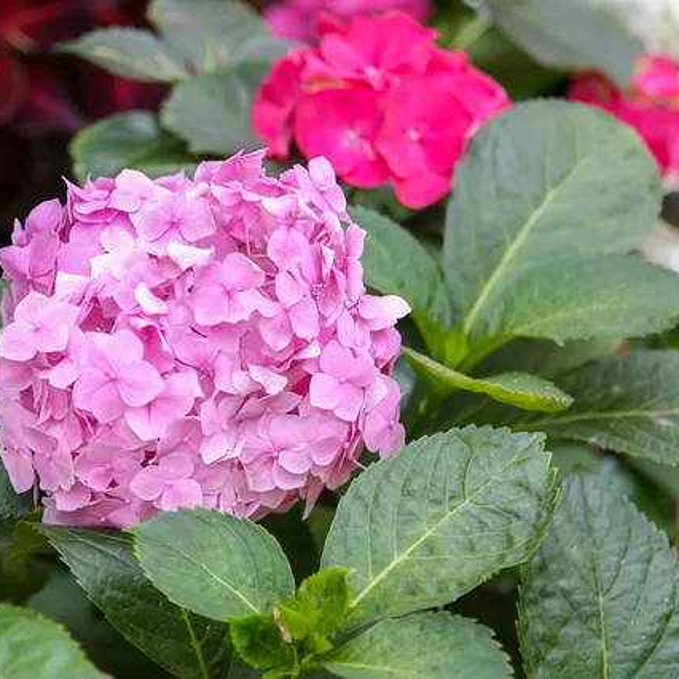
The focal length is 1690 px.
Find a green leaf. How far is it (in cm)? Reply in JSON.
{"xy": [588, 300], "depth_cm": 73.4}
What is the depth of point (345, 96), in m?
0.81
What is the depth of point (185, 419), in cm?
61.6
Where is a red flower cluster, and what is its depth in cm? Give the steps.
Pixel: (378, 105)
Endpoints: (260, 93), (502, 109)
Size in pixels = √((502 - 260)² + (109 - 93)²) = 243 px
Physical size ≈ 11.8 cm
Distance = focal length · physical size / size in pixels = 1690 · 11.8 / 243 = 82.1 cm
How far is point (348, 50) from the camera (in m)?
0.84
